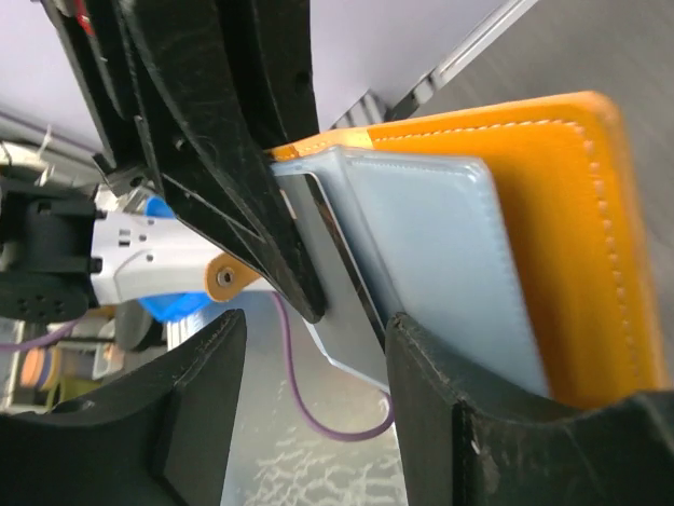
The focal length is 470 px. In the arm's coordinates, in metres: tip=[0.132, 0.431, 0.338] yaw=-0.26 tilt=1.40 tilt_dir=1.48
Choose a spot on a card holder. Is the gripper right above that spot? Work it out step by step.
Card holder: at (581, 247)
Spot straight below the gripper: (611, 417)
Error right in the image ≈ 0.082 m (measured parallel to the ground, though from here the point appears left of the landing spot)
Error up in the image ≈ -0.006 m (measured parallel to the ground, though from here the point appears above the landing spot)
Image right, in the arm's axes = (cos(yaw), sin(yaw)) = (cos(-0.26), sin(-0.26)) = (0.966, -0.257)
Image up, in the arm's axes = (-sin(yaw), cos(yaw)) = (0.257, 0.966)
Move = error right × image right + error up × image up = 0.082 × (0.966, -0.257) + (-0.006) × (0.257, 0.966) = (0.078, -0.027) m
New position = tip + move = (0.132, 0.431) + (0.078, -0.027) = (0.210, 0.404) m
Length of the move = √(0.078² + (-0.027)²) = 0.083 m
Lined up (within 0.02 m)? 0.083 ≥ 0.02, so no
